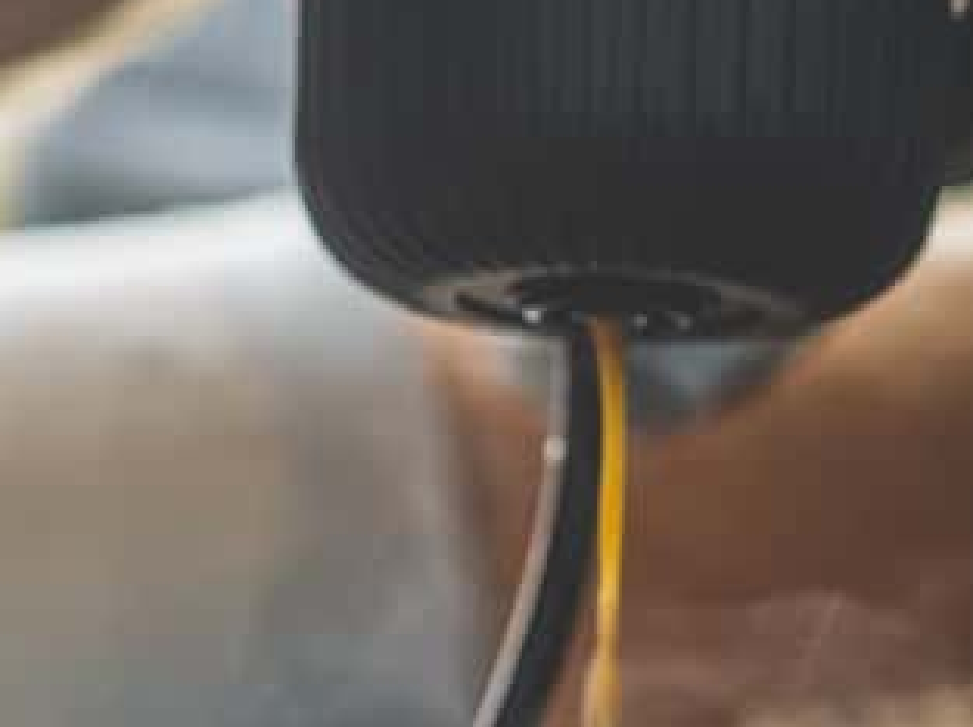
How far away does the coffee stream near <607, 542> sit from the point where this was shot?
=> 19.6 in
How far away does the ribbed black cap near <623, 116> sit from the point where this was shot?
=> 17.1 in
